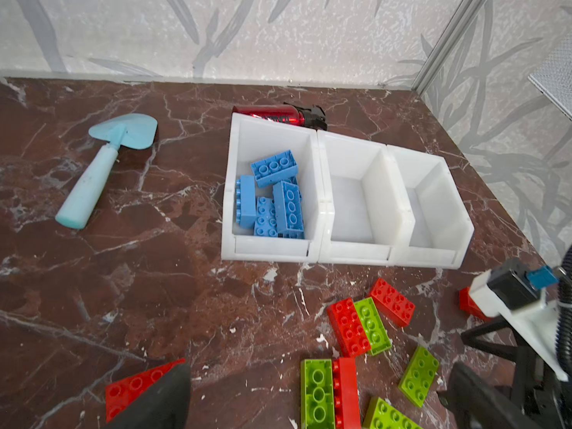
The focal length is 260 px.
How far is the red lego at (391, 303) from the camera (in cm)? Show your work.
Actual size ≈ 6.5 cm
Edge pixels: (372, 288), (410, 319)
Apparent size = sqrt((410 - 372)^2 + (319 - 288)^2) = 49 px
Depth = focal length * actual size / apparent size = 260 * 6.5 / 49 = 34.5 cm
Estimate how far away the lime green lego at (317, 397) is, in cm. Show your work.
Actual size ≈ 3.7 cm
Edge pixels: (300, 397), (333, 397)
Apparent size = 333 - 300 = 33 px
Depth = focal length * actual size / apparent size = 260 * 3.7 / 33 = 29.2 cm
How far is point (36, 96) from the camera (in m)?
0.36
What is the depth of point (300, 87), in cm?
56.5
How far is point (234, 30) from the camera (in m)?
0.47
